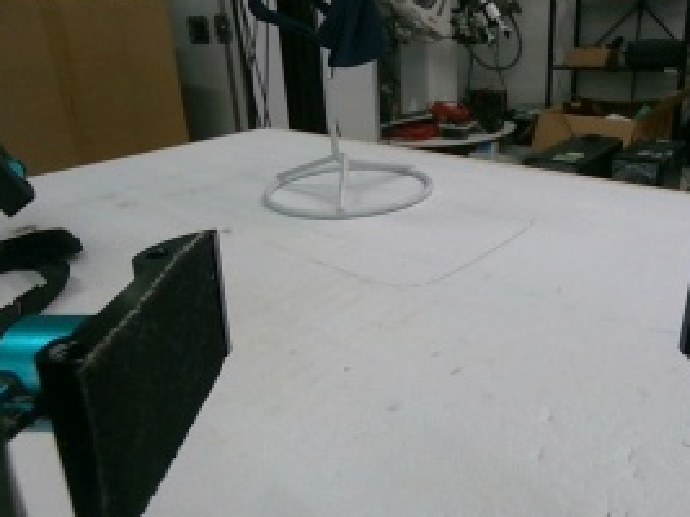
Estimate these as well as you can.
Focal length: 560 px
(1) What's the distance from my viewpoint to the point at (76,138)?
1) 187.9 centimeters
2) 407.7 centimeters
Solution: 1)
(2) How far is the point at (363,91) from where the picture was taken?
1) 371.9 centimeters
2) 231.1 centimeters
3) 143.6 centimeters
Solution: 2)
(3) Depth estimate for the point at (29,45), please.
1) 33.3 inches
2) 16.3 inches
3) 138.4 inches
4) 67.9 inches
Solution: 4)
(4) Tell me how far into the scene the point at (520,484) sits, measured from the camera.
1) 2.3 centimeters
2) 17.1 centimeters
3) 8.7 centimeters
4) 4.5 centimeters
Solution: 2)
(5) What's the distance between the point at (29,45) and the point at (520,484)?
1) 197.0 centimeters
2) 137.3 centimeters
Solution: 1)
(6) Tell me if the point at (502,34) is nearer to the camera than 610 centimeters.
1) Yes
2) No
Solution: 1)
